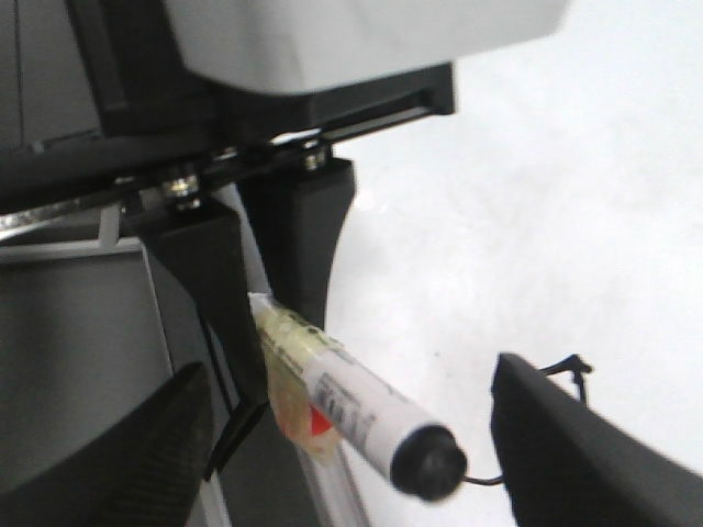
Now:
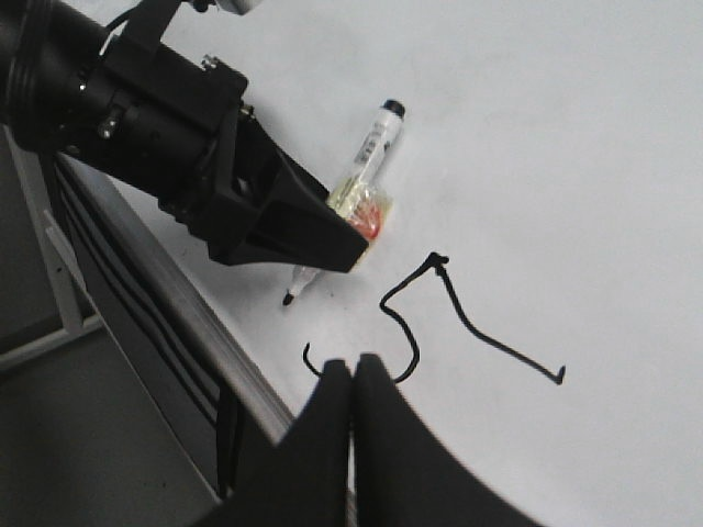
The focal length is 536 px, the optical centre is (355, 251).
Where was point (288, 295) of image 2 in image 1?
hidden
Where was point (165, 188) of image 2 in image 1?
moved
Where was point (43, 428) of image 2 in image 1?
[44, 330]
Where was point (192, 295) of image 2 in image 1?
hidden
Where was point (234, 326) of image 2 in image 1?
hidden
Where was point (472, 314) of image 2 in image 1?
hidden
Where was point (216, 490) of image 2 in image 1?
hidden
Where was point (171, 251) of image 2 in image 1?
hidden
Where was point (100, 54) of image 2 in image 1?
moved
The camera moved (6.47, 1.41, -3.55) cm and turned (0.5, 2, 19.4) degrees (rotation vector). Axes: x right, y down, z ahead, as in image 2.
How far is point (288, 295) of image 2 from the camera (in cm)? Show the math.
Same point in image 1: hidden, so can't triangulate
Depth: about 32.4 cm
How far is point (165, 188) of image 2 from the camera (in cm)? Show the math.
Same point in image 1: it moved, so can't triangulate
Depth: about 24.1 cm
